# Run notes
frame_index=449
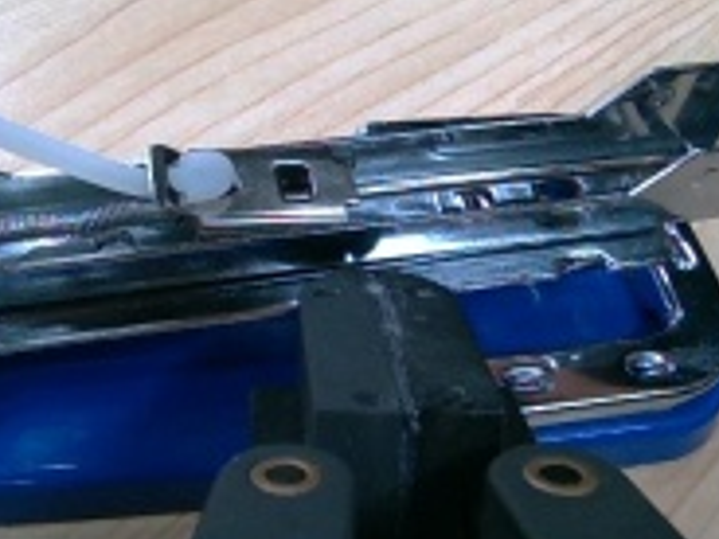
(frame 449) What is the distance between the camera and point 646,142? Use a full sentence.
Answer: The estimated depth of point 646,142 from the camera is 11.4 centimeters.
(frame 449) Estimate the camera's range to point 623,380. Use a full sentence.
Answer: From the look of it, point 623,380 is 11.5 centimeters from the camera.
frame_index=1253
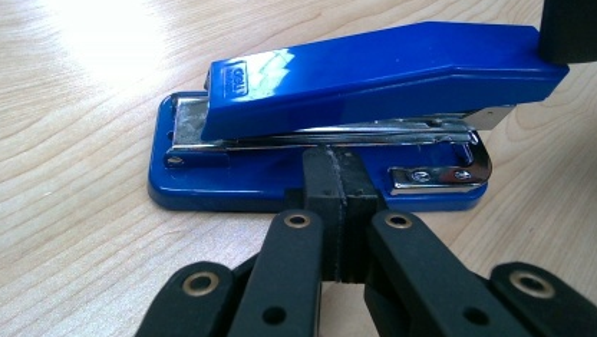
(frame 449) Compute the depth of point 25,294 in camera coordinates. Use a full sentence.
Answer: Seen from the camera, point 25,294 lies at a depth of 9.6 centimeters.
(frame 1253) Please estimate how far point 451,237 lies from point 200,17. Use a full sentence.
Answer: The distance from point 451,237 to point 200,17 is 16.7 centimeters.
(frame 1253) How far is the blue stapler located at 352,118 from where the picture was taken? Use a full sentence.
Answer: The blue stapler located at 352,118 appears at a camera distance of 9.5 centimeters.
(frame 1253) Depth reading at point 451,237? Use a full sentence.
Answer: The depth of point 451,237 is 12.2 centimeters.
